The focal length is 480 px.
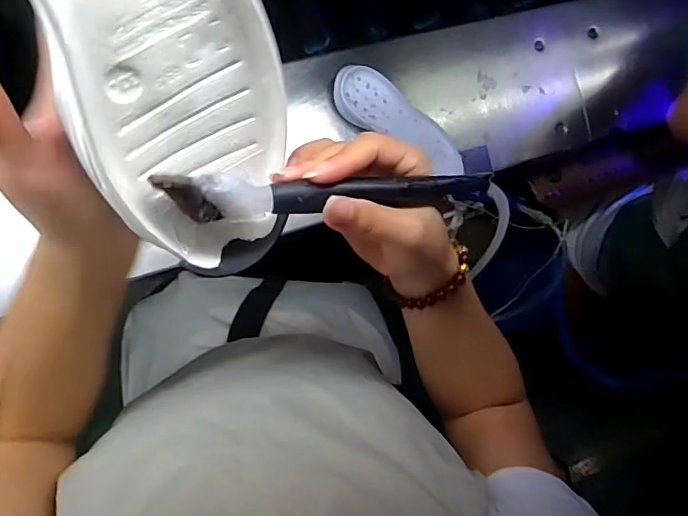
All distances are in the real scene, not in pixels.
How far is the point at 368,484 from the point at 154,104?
0.657 ft

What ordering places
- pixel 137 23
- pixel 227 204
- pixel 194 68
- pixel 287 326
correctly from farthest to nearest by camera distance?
pixel 287 326 → pixel 227 204 → pixel 194 68 → pixel 137 23

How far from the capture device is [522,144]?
28.87 inches

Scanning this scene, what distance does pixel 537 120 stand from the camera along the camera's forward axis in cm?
73.6

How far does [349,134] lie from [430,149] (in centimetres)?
12.1

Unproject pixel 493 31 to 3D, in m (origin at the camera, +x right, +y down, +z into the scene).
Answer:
(0.218, -0.331, 0.696)

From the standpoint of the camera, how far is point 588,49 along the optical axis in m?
0.752

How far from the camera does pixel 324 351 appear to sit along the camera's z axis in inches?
15.06

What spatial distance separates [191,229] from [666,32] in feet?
2.865

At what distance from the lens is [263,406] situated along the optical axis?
277 millimetres

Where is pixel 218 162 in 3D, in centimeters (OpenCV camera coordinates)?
(-6.1, -4.6, 23.0)

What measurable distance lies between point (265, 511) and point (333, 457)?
0.155 ft

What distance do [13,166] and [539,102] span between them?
0.725m

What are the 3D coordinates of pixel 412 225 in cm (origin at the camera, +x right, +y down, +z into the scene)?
(3.5, -1.7, 24.3)

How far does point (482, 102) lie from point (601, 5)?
25.1 cm

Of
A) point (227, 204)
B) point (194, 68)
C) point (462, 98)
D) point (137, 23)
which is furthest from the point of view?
point (462, 98)

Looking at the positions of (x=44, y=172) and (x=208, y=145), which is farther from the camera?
(x=208, y=145)

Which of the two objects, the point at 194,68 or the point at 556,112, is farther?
the point at 556,112

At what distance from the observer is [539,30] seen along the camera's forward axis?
72.7 centimetres

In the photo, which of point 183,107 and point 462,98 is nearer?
point 183,107

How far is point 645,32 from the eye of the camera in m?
0.770

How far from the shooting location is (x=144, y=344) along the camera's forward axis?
0.529m

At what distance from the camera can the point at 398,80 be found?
2.258ft
